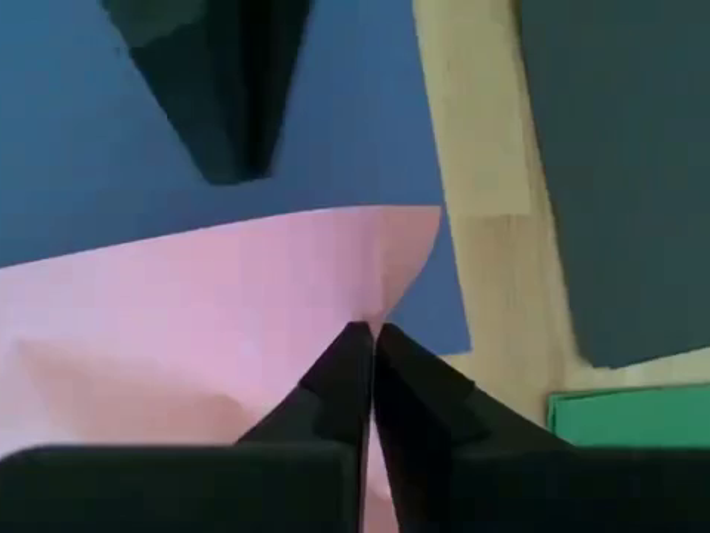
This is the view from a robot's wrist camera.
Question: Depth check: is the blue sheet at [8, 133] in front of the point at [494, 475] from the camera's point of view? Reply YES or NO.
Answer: NO

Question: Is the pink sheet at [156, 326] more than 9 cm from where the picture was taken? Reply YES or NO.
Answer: YES

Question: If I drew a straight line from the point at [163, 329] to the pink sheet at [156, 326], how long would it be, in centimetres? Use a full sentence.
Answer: The segment joining the point at [163, 329] and the pink sheet at [156, 326] has a length of 0.4 cm.

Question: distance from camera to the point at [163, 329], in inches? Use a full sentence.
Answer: The estimated depth of the point at [163, 329] from the camera is 8.1 in.

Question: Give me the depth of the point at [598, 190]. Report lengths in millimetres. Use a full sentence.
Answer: In camera coordinates, the point at [598, 190] has a depth of 275 mm.

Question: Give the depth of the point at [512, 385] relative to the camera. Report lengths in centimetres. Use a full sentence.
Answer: Measured from the camera, the point at [512, 385] is 25.9 cm away.

